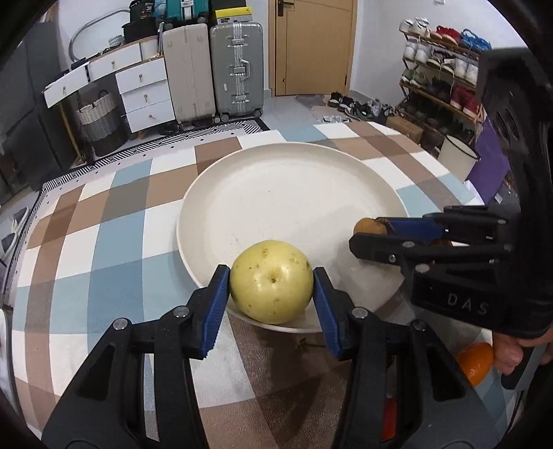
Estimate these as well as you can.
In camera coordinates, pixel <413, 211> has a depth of 225 mm.
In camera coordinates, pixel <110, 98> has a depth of 1137 mm.
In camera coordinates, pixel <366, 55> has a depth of 1700 mm.
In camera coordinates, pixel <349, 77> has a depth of 2057 mm.
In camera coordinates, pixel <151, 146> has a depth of 1395 mm.
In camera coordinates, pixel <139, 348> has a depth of 60 mm.
